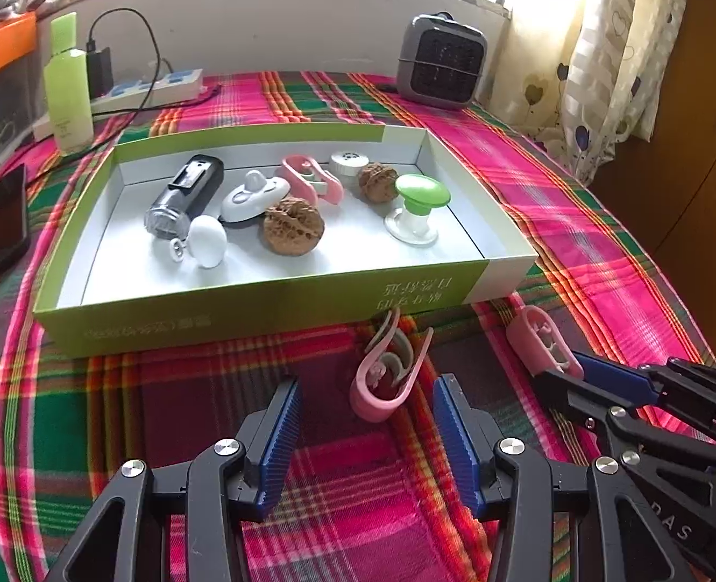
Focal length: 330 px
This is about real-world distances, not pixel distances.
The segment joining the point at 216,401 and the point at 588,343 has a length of 8.2 inches.
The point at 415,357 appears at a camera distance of 5.2 inches.
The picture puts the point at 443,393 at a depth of 4.0 inches.
